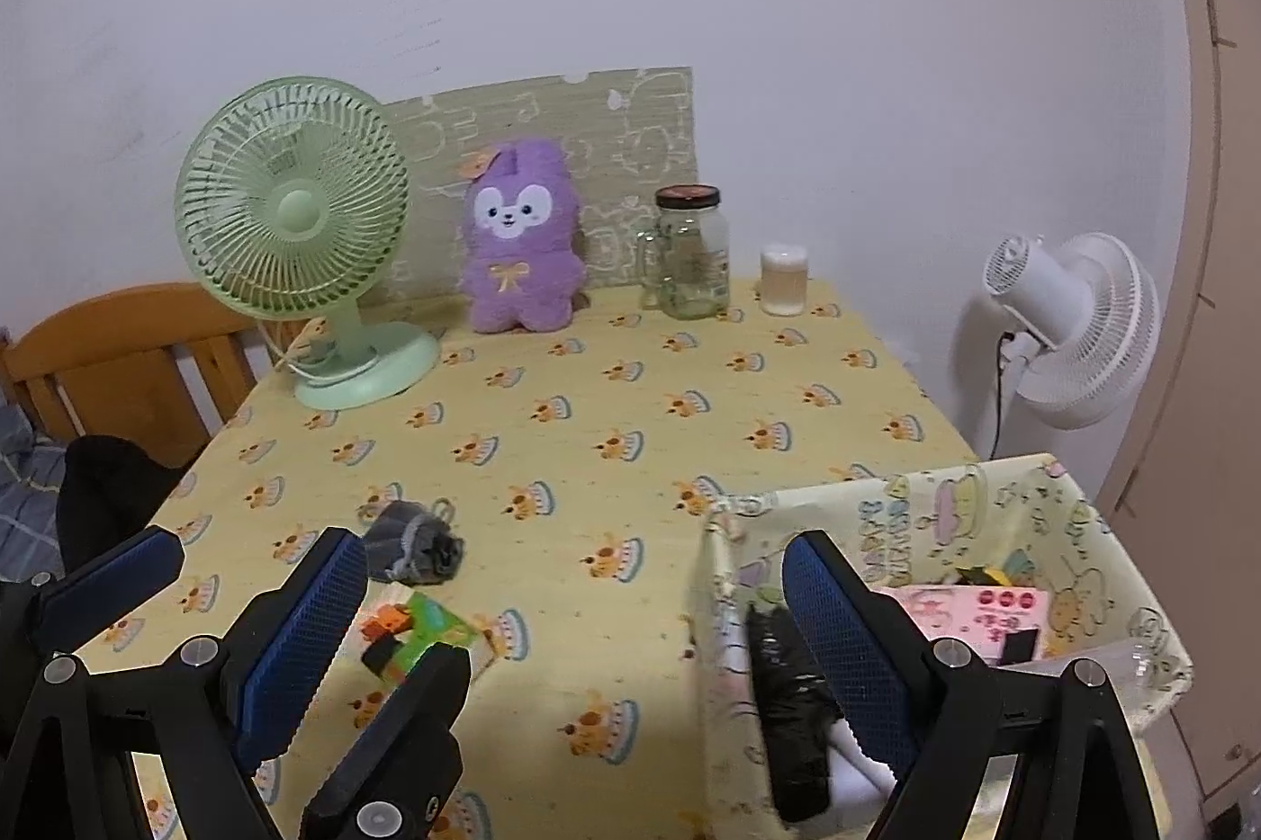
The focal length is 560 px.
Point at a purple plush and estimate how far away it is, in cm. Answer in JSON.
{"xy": [520, 209], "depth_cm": 58.6}
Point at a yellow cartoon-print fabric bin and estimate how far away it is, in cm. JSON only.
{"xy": [1020, 517], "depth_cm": 21.8}
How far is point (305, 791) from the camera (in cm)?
19.9
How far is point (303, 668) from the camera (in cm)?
7.8
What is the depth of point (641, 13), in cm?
54.1
